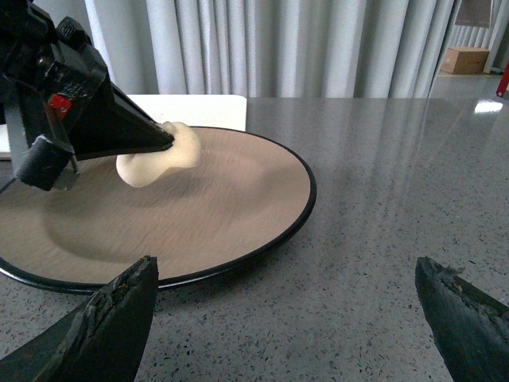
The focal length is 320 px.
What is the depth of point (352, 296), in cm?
20.2
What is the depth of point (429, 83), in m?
0.644
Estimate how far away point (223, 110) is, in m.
0.560
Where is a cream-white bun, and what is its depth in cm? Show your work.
Location: (138, 170)
Endpoints: (117, 168), (198, 137)
Size in the image = √((198 - 117)² + (168 - 137)²) = 87 px
Physical size ≈ 6.4 cm
Distance = focal length × physical size / size in the image = 320 × 6.4 / 87 = 23.5 cm
